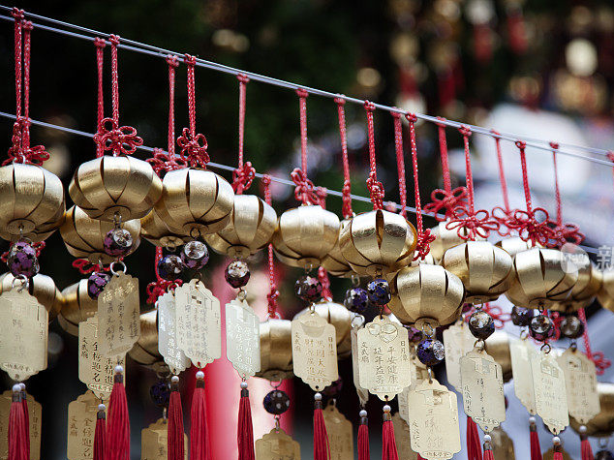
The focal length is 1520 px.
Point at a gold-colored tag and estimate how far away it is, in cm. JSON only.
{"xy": [434, 421], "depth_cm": 75.2}
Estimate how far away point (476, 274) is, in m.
0.773
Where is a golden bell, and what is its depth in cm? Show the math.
Location: (115, 188)
Opposite edges: (68, 188), (161, 188)
Size in the image = 161 - 68 = 93 px
True size ≈ 4.4 cm
Depth = focal length × true size / size in the image = 1520 × 4.4 / 93 = 71.9 cm
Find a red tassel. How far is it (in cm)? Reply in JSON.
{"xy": [199, 445], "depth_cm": 73.5}
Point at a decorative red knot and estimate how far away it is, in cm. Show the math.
Location: (117, 138)
Opposite edges: (97, 131), (139, 145)
Size in the image = √((139 - 97)² + (145 - 131)²) = 44 px
True size ≈ 2.2 cm
Depth = focal length × true size / size in the image = 1520 × 2.2 / 44 = 76.0 cm
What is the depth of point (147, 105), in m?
0.955
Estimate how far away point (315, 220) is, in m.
0.772
